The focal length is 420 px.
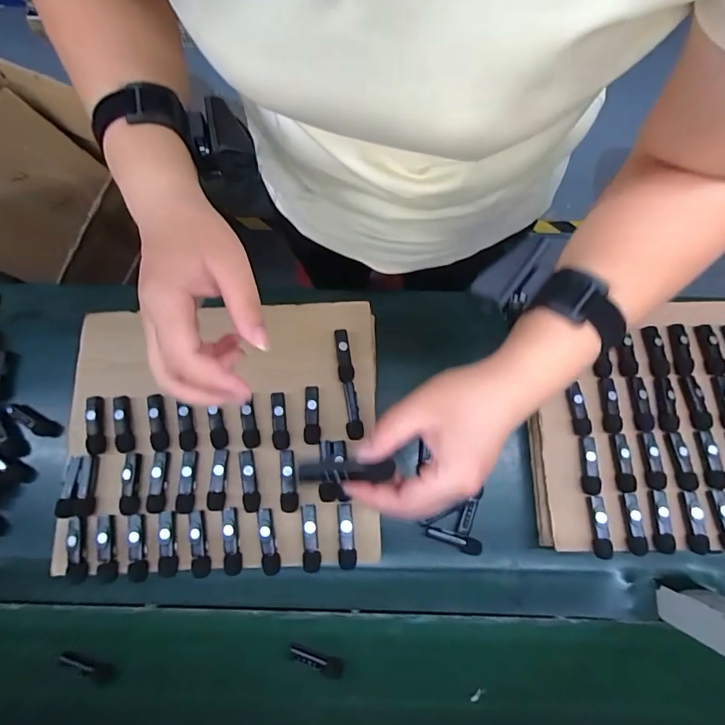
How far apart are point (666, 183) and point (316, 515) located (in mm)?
410

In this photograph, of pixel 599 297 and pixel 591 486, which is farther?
pixel 591 486

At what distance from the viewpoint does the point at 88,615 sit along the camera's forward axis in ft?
1.634

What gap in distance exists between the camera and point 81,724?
467mm

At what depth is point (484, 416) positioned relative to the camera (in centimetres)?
25.5

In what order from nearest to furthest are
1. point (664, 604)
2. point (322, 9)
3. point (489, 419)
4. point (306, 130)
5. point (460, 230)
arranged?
point (322, 9) → point (489, 419) → point (306, 130) → point (460, 230) → point (664, 604)

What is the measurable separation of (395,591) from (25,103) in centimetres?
105.0

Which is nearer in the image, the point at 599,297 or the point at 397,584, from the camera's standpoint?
the point at 599,297

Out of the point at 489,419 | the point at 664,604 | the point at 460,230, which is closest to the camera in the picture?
the point at 489,419

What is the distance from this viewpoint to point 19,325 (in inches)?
23.05

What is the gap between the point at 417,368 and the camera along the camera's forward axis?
1.954 ft

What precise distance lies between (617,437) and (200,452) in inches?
18.86

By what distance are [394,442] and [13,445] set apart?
547mm

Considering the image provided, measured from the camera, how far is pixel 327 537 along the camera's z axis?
43.9 cm

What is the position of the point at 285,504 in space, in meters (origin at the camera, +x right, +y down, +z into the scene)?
(-0.083, 0.153, 0.449)

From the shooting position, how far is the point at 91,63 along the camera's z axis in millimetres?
289

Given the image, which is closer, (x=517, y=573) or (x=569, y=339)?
(x=569, y=339)

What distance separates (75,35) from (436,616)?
2.096ft

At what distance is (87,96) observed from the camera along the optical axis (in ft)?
0.972

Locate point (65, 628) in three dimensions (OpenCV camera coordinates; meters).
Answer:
(-0.353, 0.317, 0.496)

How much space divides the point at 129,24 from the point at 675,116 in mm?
375

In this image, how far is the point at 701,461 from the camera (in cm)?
48.0

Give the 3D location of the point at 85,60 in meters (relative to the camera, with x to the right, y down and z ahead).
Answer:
(-0.191, -0.208, 0.288)
